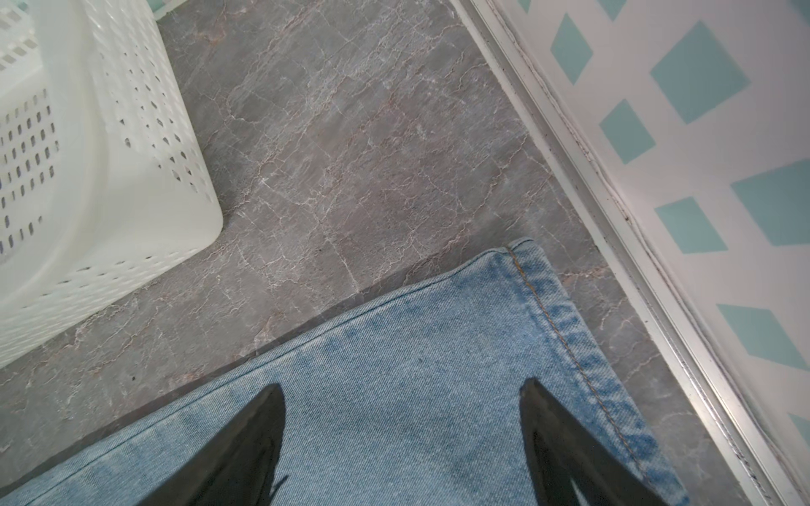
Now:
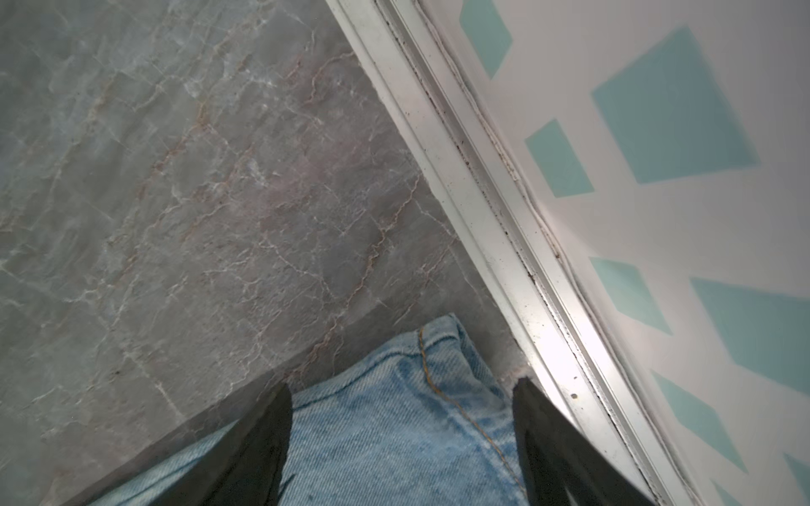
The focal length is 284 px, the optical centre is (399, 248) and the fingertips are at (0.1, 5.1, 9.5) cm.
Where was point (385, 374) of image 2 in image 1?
[484, 264]
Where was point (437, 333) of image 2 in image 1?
[520, 244]
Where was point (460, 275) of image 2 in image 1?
[554, 200]
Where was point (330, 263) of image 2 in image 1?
[463, 188]
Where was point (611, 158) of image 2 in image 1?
[666, 115]
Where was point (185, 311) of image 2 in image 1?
[367, 214]
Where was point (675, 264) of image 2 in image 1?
[718, 180]
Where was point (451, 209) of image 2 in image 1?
[549, 155]
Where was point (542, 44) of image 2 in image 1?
[614, 51]
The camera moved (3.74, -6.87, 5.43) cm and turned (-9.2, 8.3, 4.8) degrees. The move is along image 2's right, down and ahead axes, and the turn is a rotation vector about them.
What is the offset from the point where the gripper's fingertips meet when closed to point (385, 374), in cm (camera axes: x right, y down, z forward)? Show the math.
Match in image 1: (484, 264)
Lens distortion: small
Corrected for the turn = (484, 264) rotated by (9.2, -8.3, -4.8) degrees = (440, 213)
Disparity in y = 213 - 374 = -161 px
Pixels from centre = 213 - 248 = -35 px
Depth = (focal length * move down - pixels from centre * move ahead) / disparity = (284 * (-6.87) - (-35) * 5.43) / (-161) = (-1951.08 - (-190.05)) / (-161) = -1761.03 / (-161) = 10.9 cm
Right of the camera ~ -0.5 cm
Down from the camera ~ 4.5 cm
Offset = (right, down, depth) - fingertips = (-0.5, 4.5, 10.9) - (0.1, 5.1, 9.5) = (-0.6, -0.6, 1.4) cm
Would closing now pinch that exact spot? maybe
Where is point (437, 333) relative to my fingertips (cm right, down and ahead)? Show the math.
Match in image 1: (520, 244)
Lens distortion: small
Corrected for the turn = (520, 244) rotated by (9.2, -8.3, -4.8) degrees = (473, 191)
Disparity in y = 191 - 333 = -142 px
Pixels from centre = 191 - 248 = -57 px
Depth = (focal length * move down - pixels from centre * move ahead) / disparity = (284 * (-6.87) - (-57) * 5.43) / (-142) = (-1951.08 - (-309.51)) / (-142) = -1641.57 / (-142) = 11.6 cm
Right of the camera ~ 1.5 cm
Down from the camera ~ 3.2 cm
Offset = (right, down, depth) - fingertips = (1.5, 3.2, 11.6) - (0.1, 5.1, 9.5) = (1.4, -1.9, 2.1) cm
Would closing now pinch that exact spot? no
